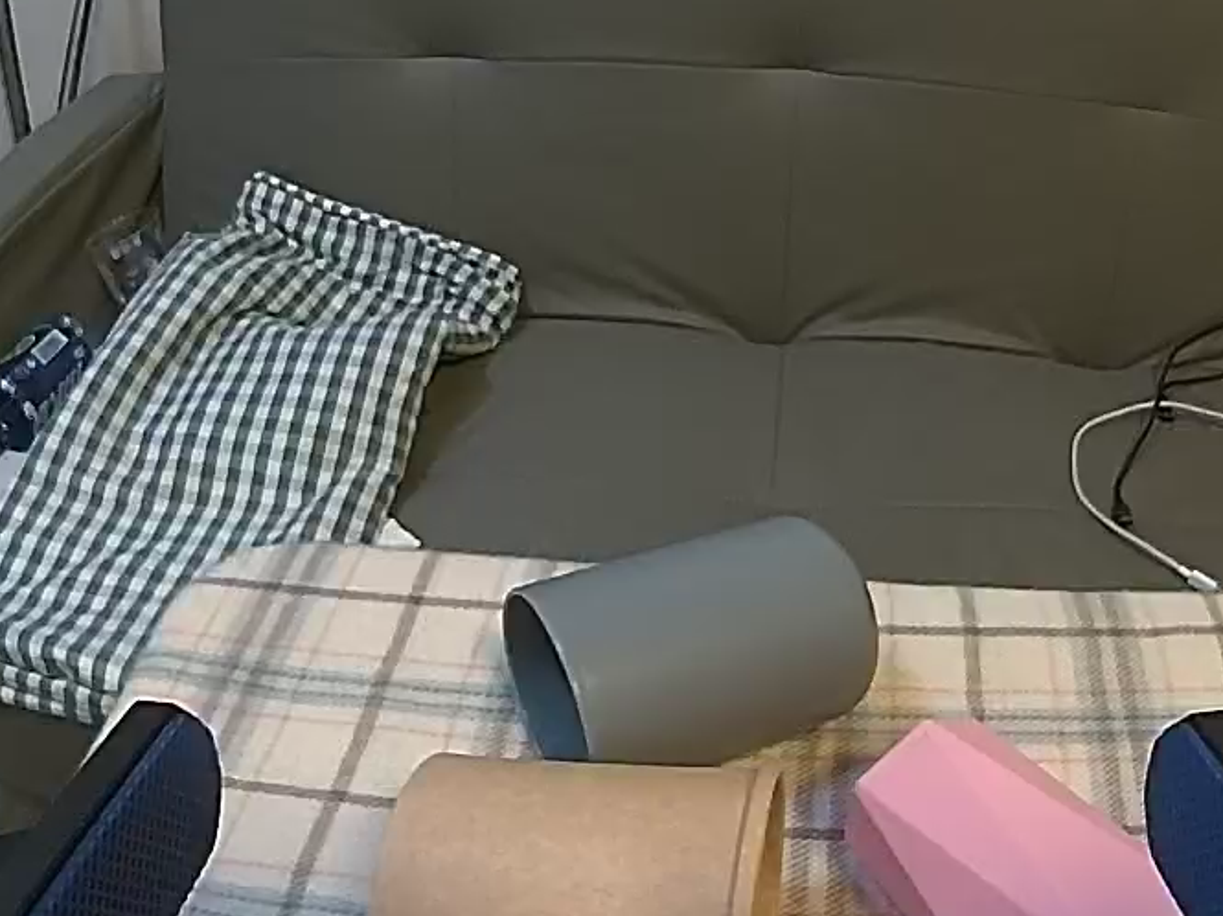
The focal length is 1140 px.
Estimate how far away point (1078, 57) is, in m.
0.87
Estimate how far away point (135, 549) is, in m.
0.68
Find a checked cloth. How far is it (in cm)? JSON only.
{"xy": [227, 425], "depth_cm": 75.1}
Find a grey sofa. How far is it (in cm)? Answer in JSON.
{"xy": [778, 168], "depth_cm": 93.1}
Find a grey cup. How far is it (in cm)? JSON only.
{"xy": [696, 641], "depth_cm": 31.9}
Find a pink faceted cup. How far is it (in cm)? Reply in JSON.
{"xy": [1008, 894], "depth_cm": 25.6}
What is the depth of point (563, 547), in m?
0.75
